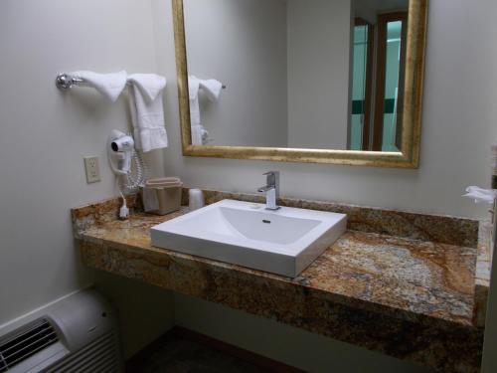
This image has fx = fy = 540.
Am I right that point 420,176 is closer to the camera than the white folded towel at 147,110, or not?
Yes
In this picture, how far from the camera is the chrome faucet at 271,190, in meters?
Measured from the camera, the chrome faucet at 271,190 is 2.136 meters away.
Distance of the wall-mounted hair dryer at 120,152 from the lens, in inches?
The camera is separated from the wall-mounted hair dryer at 120,152 by 87.4 inches.
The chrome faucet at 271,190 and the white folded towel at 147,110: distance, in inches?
The actual distance between the chrome faucet at 271,190 and the white folded towel at 147,110 is close to 25.3 inches.
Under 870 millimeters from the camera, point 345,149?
No
